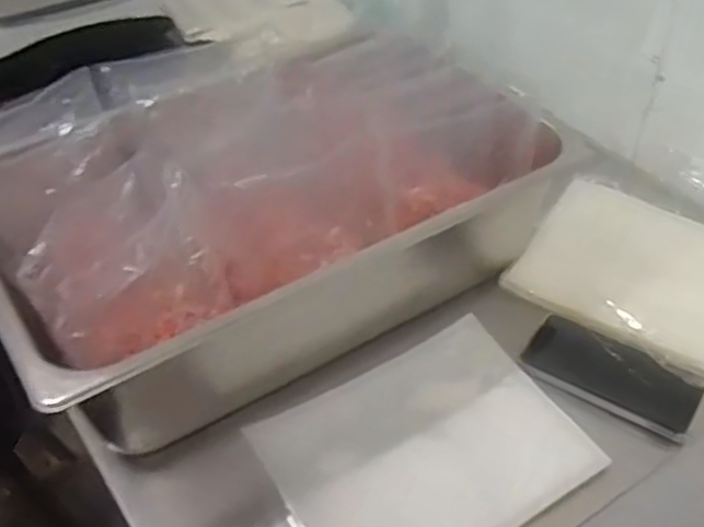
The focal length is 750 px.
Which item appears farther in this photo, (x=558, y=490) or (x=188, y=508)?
(x=188, y=508)

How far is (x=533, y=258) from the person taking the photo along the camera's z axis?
78.3 cm

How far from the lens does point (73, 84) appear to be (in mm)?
692

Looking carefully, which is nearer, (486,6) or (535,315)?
(535,315)

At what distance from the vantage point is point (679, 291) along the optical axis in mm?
759

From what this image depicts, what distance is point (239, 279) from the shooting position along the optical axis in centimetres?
68.4

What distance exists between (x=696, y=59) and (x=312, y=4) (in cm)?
64.3

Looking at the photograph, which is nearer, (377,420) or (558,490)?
(558,490)

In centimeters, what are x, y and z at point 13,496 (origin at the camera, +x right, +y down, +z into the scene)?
(-63.6, 44.8, 143.0)

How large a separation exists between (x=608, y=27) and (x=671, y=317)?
327 mm

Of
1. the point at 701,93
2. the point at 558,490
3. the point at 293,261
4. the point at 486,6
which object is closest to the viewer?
the point at 558,490

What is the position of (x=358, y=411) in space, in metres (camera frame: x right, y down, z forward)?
(0.008, 0.135, 0.669)

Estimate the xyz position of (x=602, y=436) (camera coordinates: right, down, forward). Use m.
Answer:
(0.224, 0.155, 0.647)

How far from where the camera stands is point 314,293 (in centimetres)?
61.6

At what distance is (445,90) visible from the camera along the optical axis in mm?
725

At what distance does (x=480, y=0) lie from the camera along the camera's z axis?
94.9 cm

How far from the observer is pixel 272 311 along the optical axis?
1.940 feet

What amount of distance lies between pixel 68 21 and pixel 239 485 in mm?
706

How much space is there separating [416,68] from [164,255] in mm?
311

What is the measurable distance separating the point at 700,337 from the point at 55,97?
0.633 metres

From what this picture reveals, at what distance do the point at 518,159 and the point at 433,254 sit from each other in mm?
124

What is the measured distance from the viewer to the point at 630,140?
867mm

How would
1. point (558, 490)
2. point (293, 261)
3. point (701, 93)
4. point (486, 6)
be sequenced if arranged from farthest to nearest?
point (486, 6) → point (701, 93) → point (293, 261) → point (558, 490)
